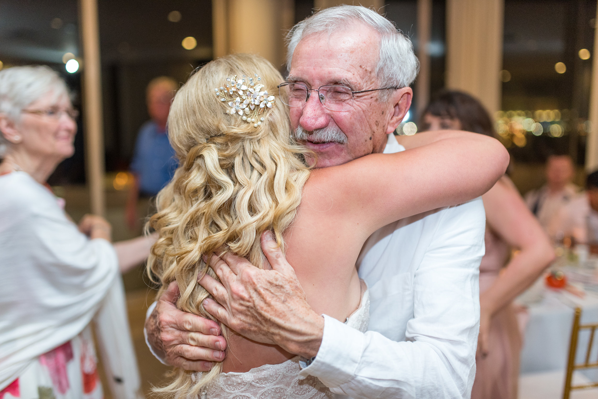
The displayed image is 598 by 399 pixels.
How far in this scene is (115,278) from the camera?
2014mm

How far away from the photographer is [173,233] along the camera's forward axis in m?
1.16

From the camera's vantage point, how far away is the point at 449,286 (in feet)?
3.71

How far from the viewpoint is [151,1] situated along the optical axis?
5.05 m

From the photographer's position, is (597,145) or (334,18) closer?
(334,18)

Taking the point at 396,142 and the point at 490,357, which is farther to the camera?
the point at 490,357

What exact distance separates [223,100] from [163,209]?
16.3 inches

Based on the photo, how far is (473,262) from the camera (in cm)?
118

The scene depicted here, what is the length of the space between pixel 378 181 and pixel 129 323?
13.3ft

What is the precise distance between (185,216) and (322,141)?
0.43 meters

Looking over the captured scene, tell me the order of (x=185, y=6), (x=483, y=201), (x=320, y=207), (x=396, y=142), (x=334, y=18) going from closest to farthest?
(x=320, y=207), (x=334, y=18), (x=396, y=142), (x=483, y=201), (x=185, y=6)

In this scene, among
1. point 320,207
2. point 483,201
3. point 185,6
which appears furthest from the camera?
point 185,6

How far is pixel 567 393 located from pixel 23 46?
3103mm

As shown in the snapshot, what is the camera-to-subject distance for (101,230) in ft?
7.15

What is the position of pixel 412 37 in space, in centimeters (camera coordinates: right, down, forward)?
(174, -248, 657)

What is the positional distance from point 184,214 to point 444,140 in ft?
2.39

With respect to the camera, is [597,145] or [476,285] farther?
[597,145]

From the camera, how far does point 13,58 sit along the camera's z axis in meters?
2.04

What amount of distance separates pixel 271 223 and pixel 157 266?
51 cm

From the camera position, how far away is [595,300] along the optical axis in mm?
2697

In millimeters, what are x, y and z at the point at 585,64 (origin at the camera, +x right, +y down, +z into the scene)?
(3830, -1807, 5758)

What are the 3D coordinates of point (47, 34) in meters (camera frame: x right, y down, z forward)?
(-1.43, -0.94, 2.45)

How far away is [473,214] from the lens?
1222 millimetres
